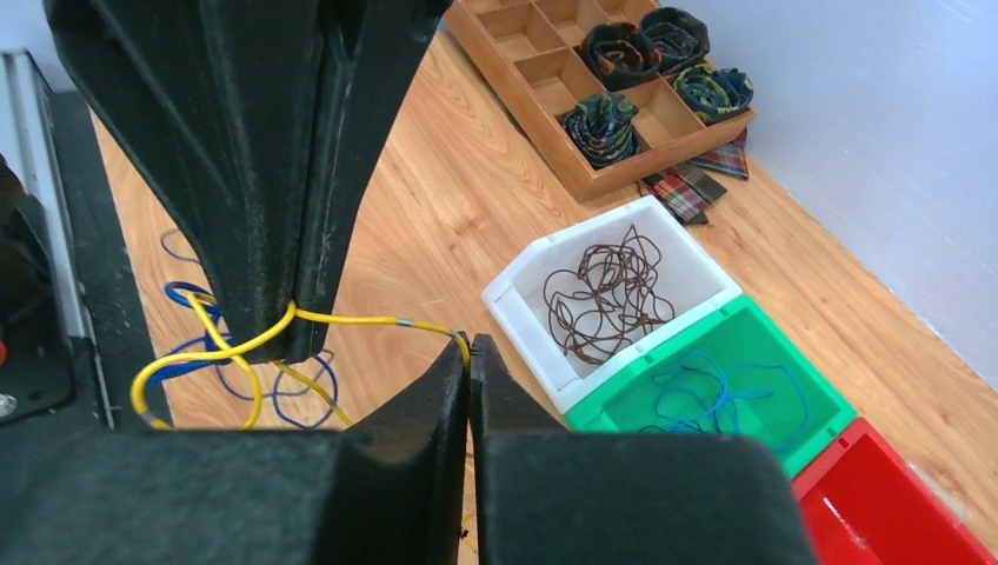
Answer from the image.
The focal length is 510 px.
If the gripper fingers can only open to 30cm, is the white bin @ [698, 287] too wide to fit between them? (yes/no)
no
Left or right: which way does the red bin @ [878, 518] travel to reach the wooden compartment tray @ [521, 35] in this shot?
left
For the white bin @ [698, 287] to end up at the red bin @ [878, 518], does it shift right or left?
right
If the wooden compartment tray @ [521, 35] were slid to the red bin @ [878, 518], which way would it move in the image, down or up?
down
